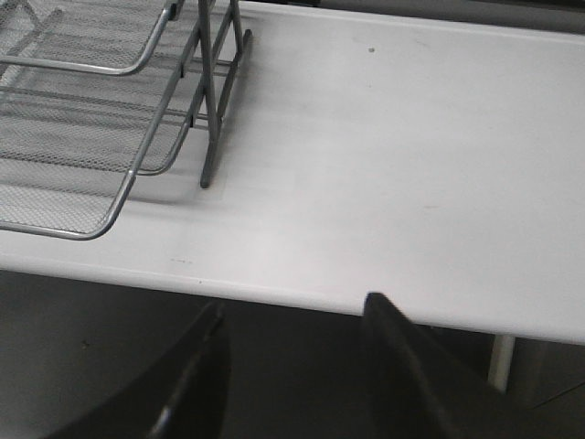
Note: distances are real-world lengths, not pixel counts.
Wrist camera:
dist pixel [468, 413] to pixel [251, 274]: 37 cm
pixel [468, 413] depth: 6 cm
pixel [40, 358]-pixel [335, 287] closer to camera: pixel [335, 287]
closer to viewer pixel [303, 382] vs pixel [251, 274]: pixel [251, 274]
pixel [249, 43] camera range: 64 cm
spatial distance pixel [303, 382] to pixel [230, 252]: 72 cm
